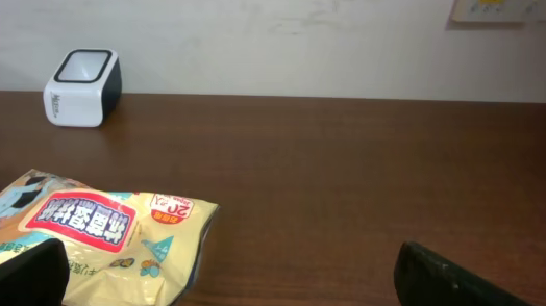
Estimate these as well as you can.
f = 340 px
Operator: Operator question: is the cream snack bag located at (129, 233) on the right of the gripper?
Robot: No.
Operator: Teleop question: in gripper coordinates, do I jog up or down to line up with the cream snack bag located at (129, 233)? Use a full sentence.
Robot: To aim directly at the cream snack bag located at (129, 233), the end effector must shift, in its own frame, down.
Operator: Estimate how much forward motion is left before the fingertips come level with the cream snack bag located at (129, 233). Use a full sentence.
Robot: In the gripper's forward direction, the gap from the tips to the cream snack bag located at (129, 233) measures 154 mm.
